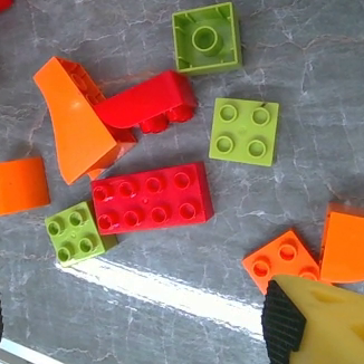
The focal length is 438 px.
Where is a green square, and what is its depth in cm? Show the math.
Pixel: (77, 232)
Edges: (68, 208), (91, 258)
Apparent span = √((91 − 68)² + (258 − 208)²) = 55 px
True span ≈ 3.1 cm
Depth = focal length × true span ÷ apparent span = 438 × 3.1 ÷ 55 = 24.7 cm
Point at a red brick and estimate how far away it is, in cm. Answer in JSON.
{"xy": [152, 199], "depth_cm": 23.8}
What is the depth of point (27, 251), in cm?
29.1
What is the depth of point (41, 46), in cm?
28.8
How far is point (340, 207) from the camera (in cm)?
20.8
